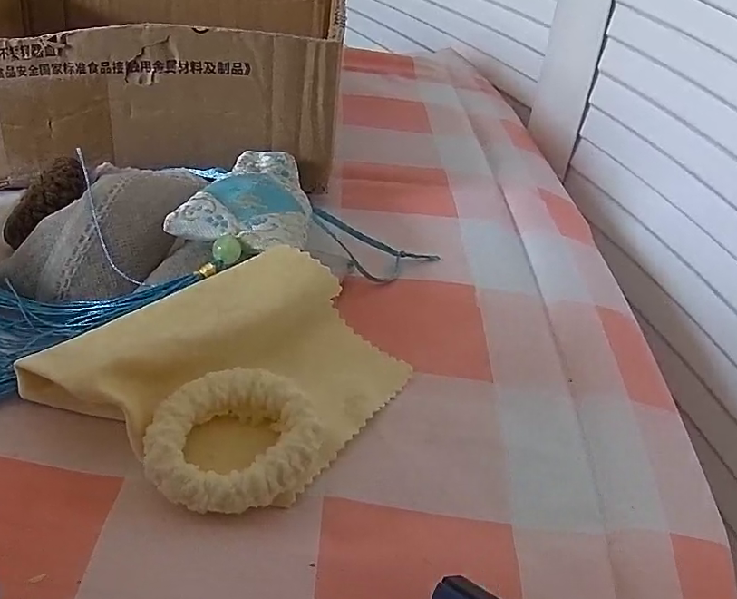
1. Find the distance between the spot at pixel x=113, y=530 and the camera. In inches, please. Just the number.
6.2
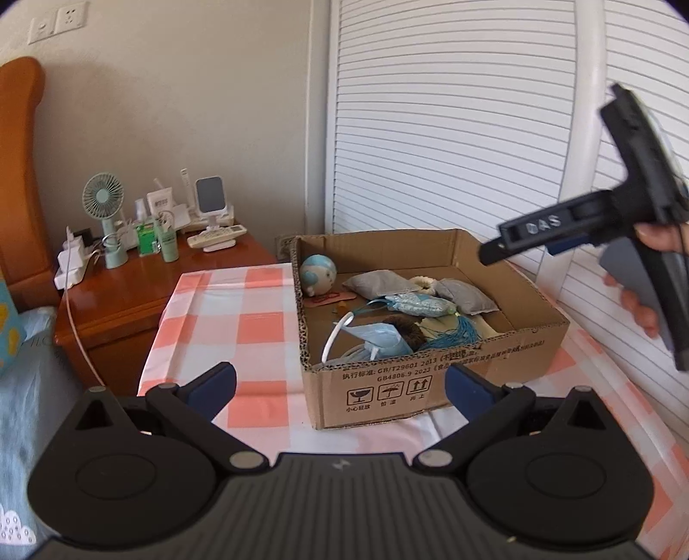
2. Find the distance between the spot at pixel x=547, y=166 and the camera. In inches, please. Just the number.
17.1
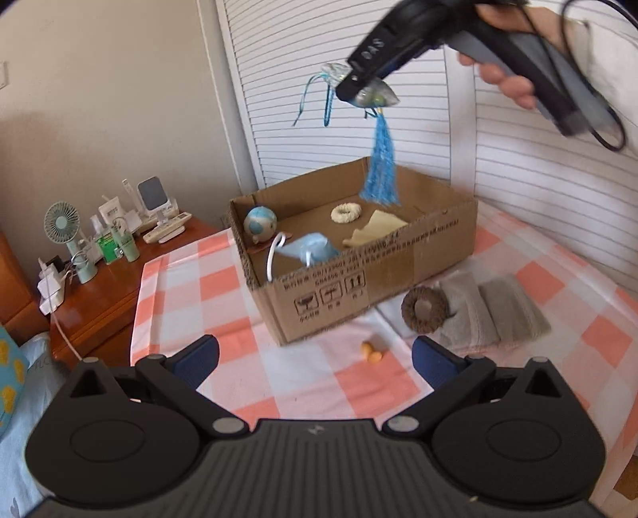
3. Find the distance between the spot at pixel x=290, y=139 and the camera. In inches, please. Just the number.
33.0
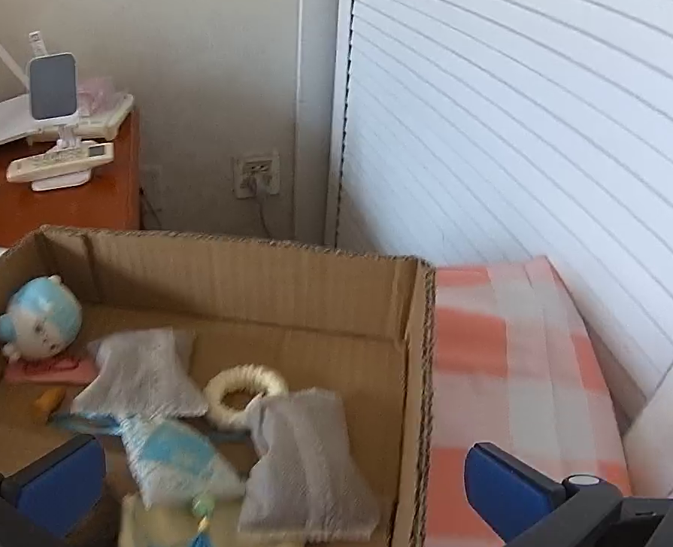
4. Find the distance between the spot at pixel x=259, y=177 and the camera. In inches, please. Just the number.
40.0
